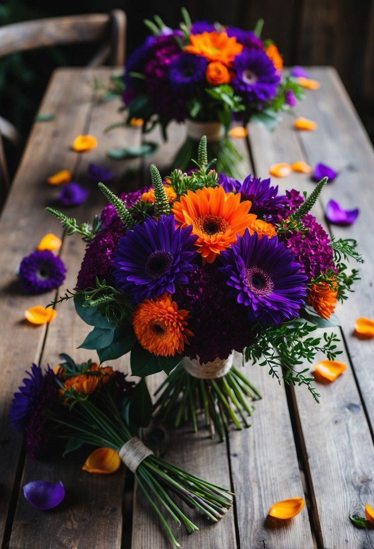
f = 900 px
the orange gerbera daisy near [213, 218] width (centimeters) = 10
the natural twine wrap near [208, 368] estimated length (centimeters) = 6
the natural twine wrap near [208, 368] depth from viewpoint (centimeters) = 115
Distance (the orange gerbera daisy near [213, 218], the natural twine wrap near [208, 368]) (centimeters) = 22
